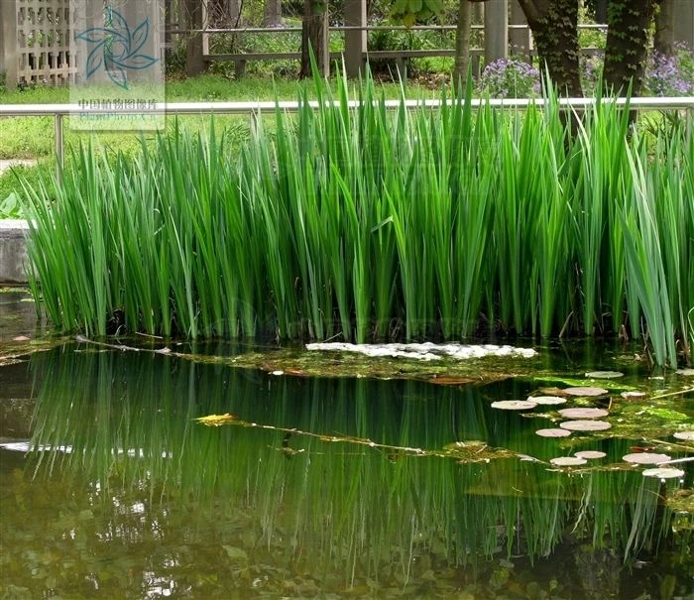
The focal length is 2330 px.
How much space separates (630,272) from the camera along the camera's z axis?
8264 mm

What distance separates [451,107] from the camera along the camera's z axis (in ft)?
29.4

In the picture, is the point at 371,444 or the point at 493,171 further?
the point at 493,171

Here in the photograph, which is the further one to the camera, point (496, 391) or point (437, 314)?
point (437, 314)

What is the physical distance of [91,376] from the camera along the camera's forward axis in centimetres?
812

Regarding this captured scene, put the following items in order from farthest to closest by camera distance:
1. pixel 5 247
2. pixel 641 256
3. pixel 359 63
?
pixel 359 63 > pixel 5 247 > pixel 641 256

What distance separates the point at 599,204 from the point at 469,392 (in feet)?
4.60

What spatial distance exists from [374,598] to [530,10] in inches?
353

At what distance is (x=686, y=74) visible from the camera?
63.9 ft

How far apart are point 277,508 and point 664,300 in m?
2.86

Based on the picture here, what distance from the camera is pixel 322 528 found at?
526cm

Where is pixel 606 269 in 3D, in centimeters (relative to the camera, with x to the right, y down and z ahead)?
(100, -12, 897)

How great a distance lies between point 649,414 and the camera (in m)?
6.83

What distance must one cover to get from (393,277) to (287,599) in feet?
15.4

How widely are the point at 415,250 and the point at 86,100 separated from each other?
33.1 ft

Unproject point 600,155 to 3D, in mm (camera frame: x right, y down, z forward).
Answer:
(937, -535, 8616)

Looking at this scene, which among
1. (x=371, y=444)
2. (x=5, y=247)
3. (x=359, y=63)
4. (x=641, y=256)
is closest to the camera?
(x=371, y=444)

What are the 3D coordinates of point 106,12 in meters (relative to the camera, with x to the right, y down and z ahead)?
(-2.11, -2.52, 20.45)

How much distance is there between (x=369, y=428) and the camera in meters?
6.74

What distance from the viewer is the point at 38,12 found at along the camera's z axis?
92.5 feet

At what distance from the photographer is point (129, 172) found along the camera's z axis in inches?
385

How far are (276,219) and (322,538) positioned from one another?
3.89 metres

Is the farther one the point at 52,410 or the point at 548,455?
the point at 52,410
